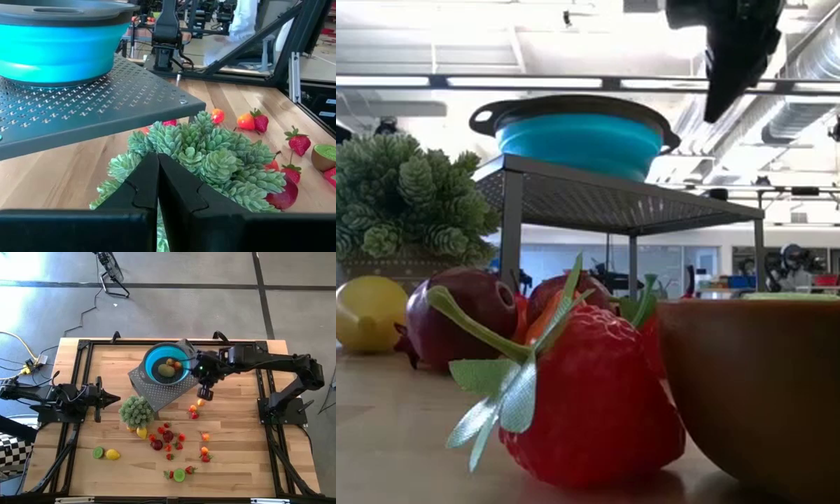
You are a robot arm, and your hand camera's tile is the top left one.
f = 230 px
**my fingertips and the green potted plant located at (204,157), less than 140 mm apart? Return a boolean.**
True

